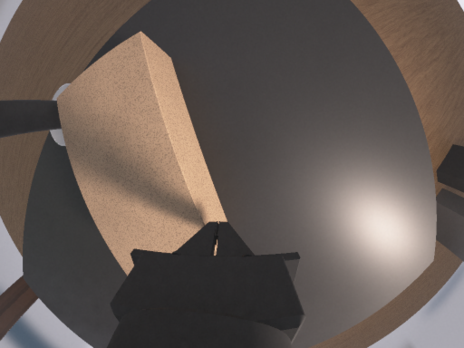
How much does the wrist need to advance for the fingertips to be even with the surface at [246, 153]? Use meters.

roughly 0.066m

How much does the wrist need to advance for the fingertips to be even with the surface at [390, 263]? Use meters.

roughly 0.054m

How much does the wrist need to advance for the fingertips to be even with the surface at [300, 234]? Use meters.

roughly 0.064m

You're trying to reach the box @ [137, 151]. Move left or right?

left

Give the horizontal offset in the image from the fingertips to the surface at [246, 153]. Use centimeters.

right by 2.5cm

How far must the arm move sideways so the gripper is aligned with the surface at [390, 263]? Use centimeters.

right by 30.3cm

